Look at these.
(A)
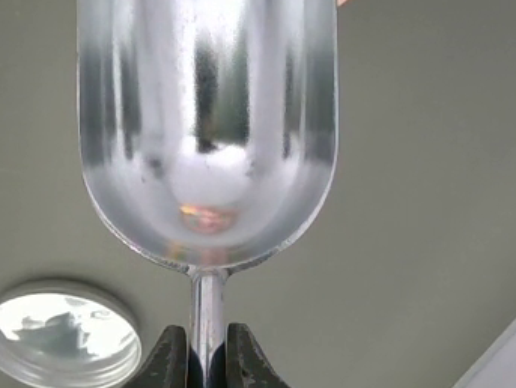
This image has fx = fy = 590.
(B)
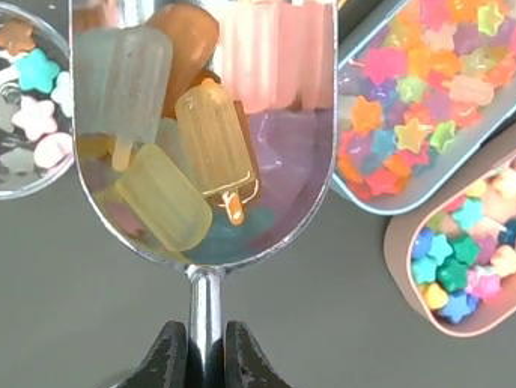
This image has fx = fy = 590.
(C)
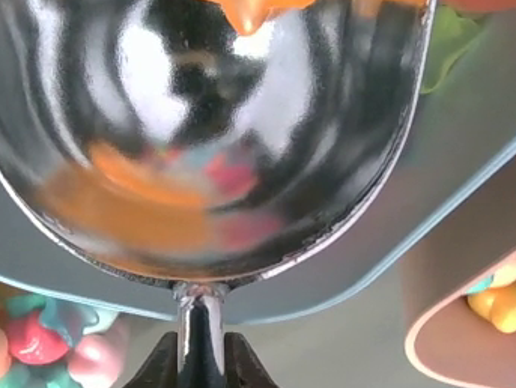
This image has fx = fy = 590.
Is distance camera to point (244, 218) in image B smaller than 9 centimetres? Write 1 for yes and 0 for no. 0
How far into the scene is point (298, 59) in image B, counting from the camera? approximately 13.0 centimetres
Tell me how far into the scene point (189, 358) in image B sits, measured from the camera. approximately 12.0 centimetres
